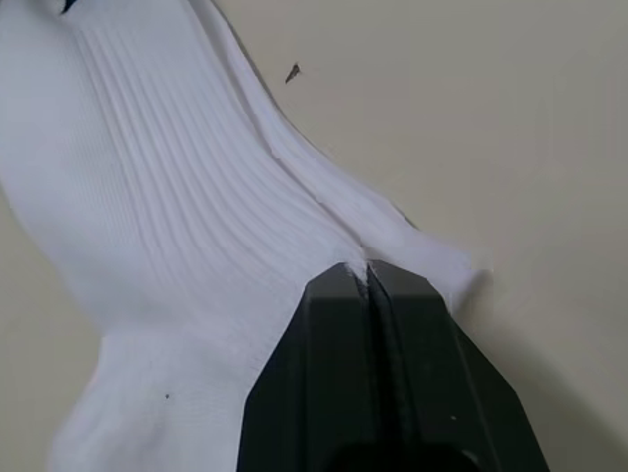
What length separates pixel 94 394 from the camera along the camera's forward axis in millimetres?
130

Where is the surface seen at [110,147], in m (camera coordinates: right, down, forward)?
(-0.057, -0.024, 0.150)

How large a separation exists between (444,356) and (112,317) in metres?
0.099

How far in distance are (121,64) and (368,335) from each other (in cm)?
12.7

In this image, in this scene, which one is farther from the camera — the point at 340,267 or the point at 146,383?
the point at 146,383

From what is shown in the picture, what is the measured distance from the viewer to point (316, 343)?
68 millimetres

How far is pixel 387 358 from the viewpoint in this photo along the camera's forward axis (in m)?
0.070

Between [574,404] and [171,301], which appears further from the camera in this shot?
[171,301]

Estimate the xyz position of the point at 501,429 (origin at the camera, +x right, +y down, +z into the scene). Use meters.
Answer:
(0.021, 0.022, 0.061)

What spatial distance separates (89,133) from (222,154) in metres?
0.052

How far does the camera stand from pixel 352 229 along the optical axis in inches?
4.28

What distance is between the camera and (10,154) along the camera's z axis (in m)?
0.172

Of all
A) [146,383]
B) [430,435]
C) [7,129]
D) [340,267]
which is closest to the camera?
[430,435]

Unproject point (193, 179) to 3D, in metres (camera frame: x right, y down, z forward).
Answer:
(-0.029, -0.014, 0.132)

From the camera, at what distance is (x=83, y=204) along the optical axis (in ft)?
0.491

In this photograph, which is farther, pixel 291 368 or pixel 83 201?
pixel 83 201

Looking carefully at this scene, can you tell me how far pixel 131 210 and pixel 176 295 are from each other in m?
0.029

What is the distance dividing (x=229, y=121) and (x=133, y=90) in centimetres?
3.7

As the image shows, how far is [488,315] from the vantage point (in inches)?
3.98

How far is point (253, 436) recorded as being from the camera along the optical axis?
0.203 ft

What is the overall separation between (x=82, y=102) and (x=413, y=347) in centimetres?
13.8

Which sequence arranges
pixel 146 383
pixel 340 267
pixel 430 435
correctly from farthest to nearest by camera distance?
pixel 146 383 > pixel 340 267 > pixel 430 435

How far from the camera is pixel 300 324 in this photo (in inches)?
2.92
